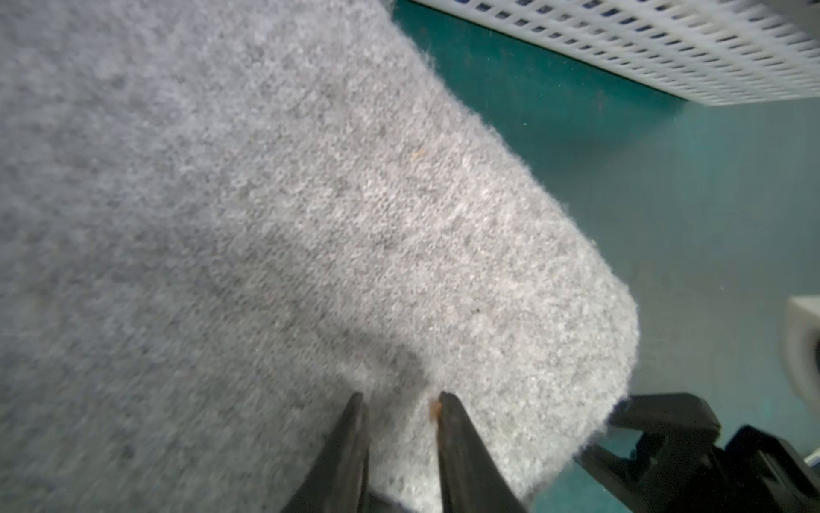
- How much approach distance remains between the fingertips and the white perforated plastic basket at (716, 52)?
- 96 millimeters
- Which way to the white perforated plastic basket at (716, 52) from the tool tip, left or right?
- right
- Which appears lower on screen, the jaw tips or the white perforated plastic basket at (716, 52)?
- the jaw tips
